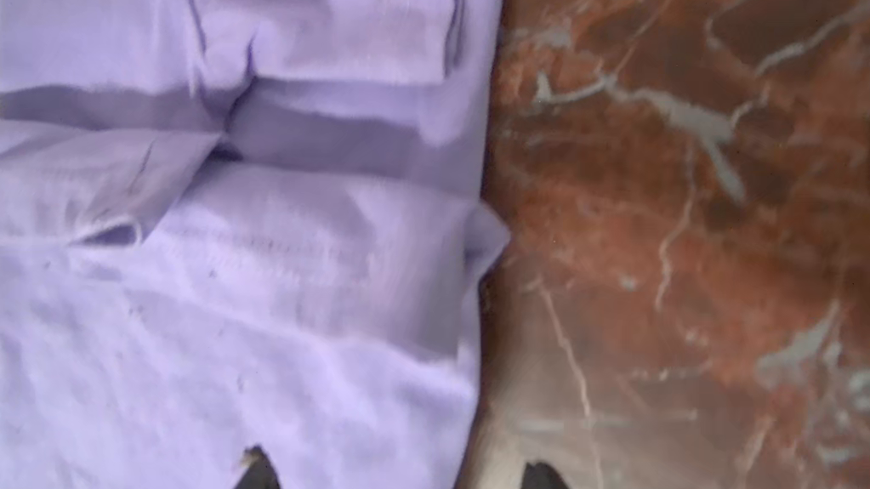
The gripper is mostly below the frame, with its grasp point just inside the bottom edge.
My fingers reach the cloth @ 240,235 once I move 38 millimetres to the left, 4 millimetres up and 64 millimetres forward.
